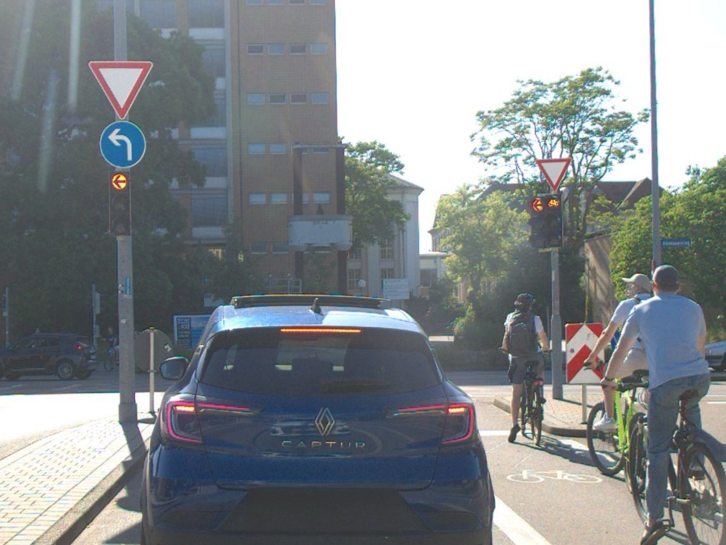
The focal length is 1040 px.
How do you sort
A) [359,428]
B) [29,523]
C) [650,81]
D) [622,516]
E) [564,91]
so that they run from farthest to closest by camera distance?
[564,91] > [650,81] > [622,516] > [29,523] > [359,428]

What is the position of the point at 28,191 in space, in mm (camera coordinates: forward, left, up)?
(50464, 16381, 3758)

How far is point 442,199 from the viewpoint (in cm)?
7939

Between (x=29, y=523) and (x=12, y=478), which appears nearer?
(x=29, y=523)

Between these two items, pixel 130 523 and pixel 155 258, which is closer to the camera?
pixel 130 523

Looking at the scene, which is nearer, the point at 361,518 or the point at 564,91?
the point at 361,518

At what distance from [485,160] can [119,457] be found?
64.3 metres

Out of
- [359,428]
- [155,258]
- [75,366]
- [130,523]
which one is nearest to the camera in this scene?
[359,428]

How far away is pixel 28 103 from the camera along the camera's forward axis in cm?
5043

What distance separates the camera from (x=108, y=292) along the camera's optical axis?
5240 centimetres

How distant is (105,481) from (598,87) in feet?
203

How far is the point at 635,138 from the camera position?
7251cm

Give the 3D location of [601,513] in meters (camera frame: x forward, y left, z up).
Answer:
(8.12, -1.84, -1.78)

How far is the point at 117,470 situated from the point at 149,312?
163ft

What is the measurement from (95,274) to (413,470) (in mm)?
49597

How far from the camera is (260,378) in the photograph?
194 inches

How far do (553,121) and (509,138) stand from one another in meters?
3.79

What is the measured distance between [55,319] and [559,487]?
186 feet

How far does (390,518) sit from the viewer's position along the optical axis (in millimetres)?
4798

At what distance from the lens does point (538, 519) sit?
7.91 metres

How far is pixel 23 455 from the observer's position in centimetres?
1021

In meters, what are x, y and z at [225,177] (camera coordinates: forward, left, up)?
(79.54, 10.52, 6.95)

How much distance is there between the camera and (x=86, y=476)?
8.96 meters
